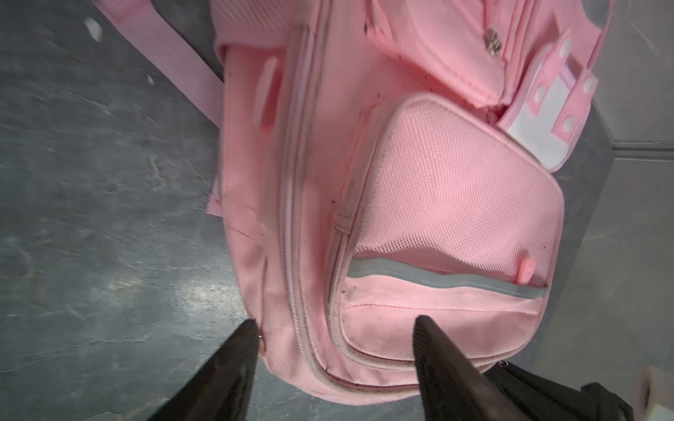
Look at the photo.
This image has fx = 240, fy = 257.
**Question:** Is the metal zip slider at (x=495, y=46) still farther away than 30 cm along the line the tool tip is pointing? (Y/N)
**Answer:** N.

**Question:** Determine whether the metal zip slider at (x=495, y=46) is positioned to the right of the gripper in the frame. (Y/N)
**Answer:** Y.

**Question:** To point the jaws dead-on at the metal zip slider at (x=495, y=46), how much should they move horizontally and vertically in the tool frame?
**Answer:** Right by 11.2 cm and up by 10.4 cm.

